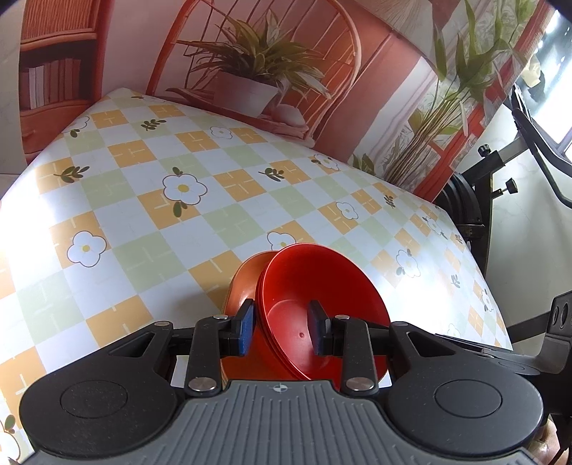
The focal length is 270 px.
Q1. Please report the distance between the lens and the spot at (90,178). In mm, please. No need to be exact.
A1. 257

Q2. I need to know which is nearer the camera, the spot at (432,127) or the spot at (303,152).
A2. spot at (303,152)

Q3. Which one is closer to the lens, the spot at (334,21) or the spot at (270,109), in this image?
A3. spot at (334,21)

Q4. how far between the spot at (334,21) and the spot at (317,204)
In mm, please. No need to be exact.
A4. 386

Q5. In this photo, does the spot at (215,348) lie less than 50 millimeters from the point the shot was taken from? Yes or no?
A5. no

Q6. Say how far the spot at (303,152) is from the spot at (270,109). In mm, please. No need to be exact.
A6. 154

Q7. Say whether the spot at (317,204) is located less than 200 millimeters from the camera that shot this. Yes or no?
A7. no

